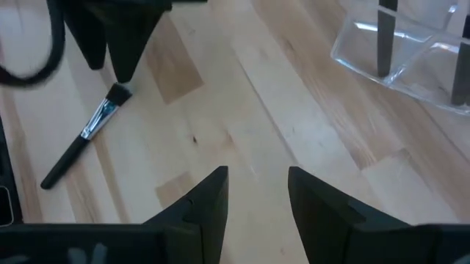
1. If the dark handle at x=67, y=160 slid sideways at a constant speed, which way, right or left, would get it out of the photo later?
Right
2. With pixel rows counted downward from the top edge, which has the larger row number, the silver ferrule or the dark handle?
The dark handle
